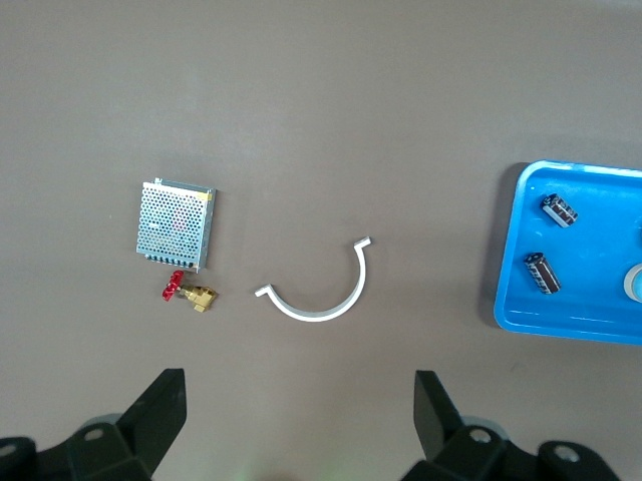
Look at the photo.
Q1. How far is the capacitor at [541, 273] away from point [595, 232]?
A1. 11.2 cm

Q2. So how far is point [59, 131] from point [48, 112]?
A2. 3.2 cm

Q3. Quick one: depth of the capacitor at [541, 273]?
A3. 58.7 cm

